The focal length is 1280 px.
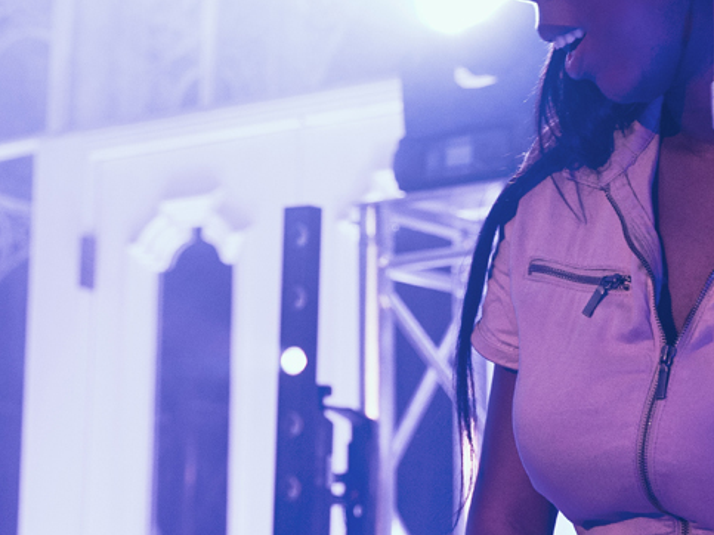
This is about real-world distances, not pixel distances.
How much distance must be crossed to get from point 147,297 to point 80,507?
77 centimetres

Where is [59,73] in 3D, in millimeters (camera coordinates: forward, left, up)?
(4909, 1104, 731)

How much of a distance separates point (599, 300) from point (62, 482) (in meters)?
3.99

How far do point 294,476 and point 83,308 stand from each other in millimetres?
1957

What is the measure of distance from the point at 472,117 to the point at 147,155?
201cm

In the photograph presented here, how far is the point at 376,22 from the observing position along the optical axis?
14.1 ft

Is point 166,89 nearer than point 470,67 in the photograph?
No

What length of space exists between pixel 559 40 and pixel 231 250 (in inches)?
141

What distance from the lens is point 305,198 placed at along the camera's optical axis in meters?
4.40

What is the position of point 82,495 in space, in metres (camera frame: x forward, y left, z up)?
(4.72, 0.96, -0.80)

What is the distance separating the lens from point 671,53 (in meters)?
1.02

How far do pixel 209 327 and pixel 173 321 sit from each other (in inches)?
5.6

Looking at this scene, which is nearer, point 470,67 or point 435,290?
point 470,67

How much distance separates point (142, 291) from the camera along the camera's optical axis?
15.6ft

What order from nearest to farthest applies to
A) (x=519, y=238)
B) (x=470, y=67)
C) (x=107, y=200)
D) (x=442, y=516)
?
1. (x=519, y=238)
2. (x=470, y=67)
3. (x=442, y=516)
4. (x=107, y=200)

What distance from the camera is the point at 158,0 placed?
485 cm

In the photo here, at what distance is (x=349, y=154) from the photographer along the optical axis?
431cm

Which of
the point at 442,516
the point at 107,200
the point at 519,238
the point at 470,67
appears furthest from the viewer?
the point at 107,200

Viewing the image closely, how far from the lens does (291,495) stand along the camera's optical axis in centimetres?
308

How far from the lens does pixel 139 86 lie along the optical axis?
4.87 meters

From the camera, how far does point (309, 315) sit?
314cm

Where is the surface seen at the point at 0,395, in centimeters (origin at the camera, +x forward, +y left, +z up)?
(540, 143, -51)

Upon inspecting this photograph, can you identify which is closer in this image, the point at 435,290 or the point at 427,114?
the point at 427,114
